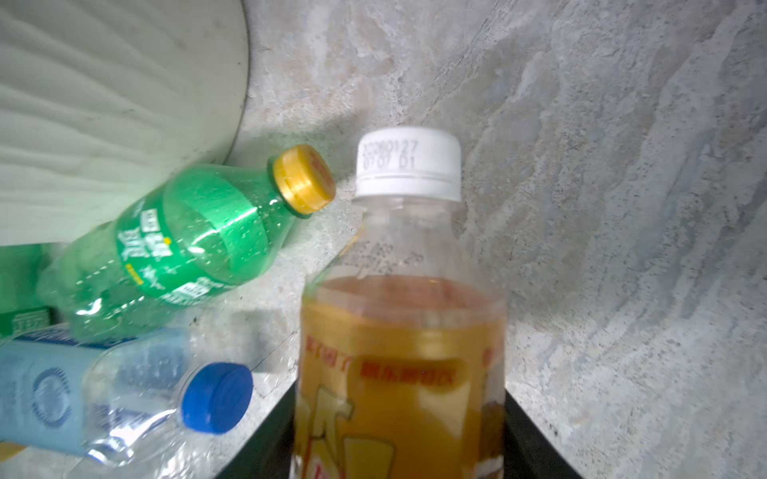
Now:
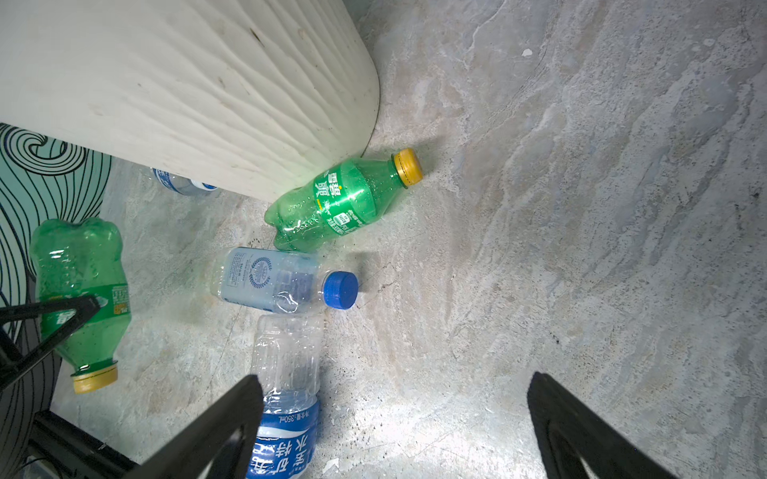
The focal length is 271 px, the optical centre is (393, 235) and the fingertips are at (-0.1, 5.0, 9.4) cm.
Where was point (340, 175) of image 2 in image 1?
[164, 215]
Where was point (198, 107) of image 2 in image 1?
out of view
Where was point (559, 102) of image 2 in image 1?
[548, 51]
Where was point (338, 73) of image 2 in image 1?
out of view
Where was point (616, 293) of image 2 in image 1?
[635, 361]
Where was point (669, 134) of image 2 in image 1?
[714, 109]
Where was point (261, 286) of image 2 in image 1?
[57, 425]
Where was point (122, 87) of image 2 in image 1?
out of view
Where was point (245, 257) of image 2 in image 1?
[19, 368]
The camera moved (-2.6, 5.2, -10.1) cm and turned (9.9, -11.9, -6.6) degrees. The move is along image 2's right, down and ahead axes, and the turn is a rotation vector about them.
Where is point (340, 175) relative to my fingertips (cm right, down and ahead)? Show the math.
Match in image 1: (164, 215)
Lens distortion: small
Corrected for the turn = (164, 215) rotated by (-9.9, 11.9, 6.6) degrees = (248, 242)
Shift in x = 248 − 340 = -92 px
Pixels from centre = 248 − 393 = -145 px
Depth = (focal length × move right − pixels from centre × move ahead) / shift = (271 × (-2.6) − (-145) × (-10.1)) / (-92) = (-704.6 − 1464.5) / (-92) = -2169.1 / (-92) = 23.6 cm
Right of the camera ≈ -4.6 cm
Down from the camera ≈ -4.9 cm
From the fingertips = (right, down, depth) − fingertips = (-4.6, -4.9, 23.6) − (-0.1, 5.0, 9.4) = (-4.5, -9.9, 14.2) cm
If I closed now, would that point be between the fingertips? no
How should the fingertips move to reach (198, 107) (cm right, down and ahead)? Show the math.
Match in image 1: out of view, so can't triangulate
Depth by eye ≈ 16.9 cm
Right of the camera ≈ -12.3 cm
Down from the camera ≈ -7.5 cm
From the fingertips = (right, down, depth) − fingertips = (-12.3, -7.5, 16.9) − (-0.1, 5.0, 9.4) = (-12.2, -12.5, 7.5) cm
If I closed now, would that point be between the fingertips? no
